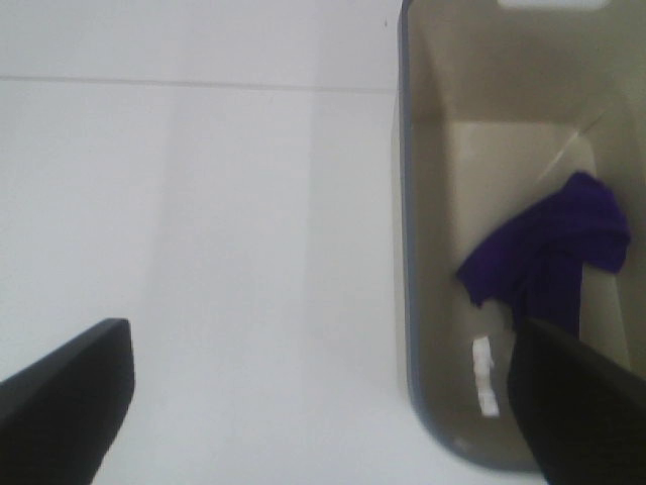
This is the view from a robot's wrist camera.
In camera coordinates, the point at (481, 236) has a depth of 51.3 centimeters.
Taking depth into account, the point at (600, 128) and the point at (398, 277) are 25.9 centimeters apart.
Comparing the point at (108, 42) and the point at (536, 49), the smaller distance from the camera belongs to the point at (536, 49).
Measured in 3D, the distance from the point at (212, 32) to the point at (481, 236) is 38.0 centimeters.
